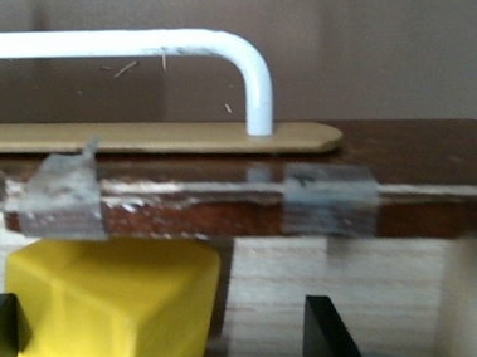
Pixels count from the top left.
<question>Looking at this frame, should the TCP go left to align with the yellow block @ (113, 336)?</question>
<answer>yes</answer>
